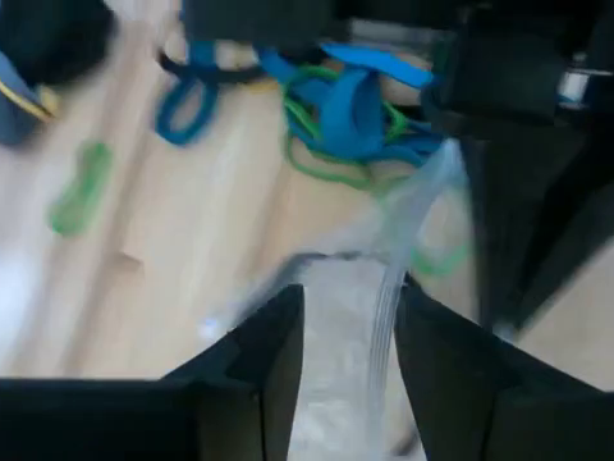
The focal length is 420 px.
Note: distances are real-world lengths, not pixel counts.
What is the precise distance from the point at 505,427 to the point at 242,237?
205 mm

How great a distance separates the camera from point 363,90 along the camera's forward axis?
8.27 inches

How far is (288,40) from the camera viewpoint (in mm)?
84

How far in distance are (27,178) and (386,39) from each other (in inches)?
13.49

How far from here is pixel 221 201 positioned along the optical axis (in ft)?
0.86

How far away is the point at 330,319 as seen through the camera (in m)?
0.22

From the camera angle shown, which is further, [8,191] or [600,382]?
[8,191]

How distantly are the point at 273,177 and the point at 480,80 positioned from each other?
0.572 feet

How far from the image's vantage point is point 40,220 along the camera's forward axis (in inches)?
12.62

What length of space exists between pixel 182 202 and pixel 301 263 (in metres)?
0.10

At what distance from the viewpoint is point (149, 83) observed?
30.8 centimetres

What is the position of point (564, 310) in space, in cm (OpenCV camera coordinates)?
(11.4, 3.5, 18.0)

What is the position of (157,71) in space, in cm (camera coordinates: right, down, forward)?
(-11.0, -11.8, 30.8)

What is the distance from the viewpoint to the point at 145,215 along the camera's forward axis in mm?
282

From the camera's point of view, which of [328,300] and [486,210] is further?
[328,300]

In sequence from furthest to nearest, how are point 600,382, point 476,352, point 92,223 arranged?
1. point 92,223
2. point 600,382
3. point 476,352

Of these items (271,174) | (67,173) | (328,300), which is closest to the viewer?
(328,300)

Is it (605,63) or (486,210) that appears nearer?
(605,63)

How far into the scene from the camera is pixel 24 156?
0.34 m

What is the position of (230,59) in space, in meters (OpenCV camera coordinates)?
(-0.052, -0.116, 0.282)

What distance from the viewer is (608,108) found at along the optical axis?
0.09 m

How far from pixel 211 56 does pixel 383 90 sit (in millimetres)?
129

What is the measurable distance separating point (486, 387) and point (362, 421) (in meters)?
0.16
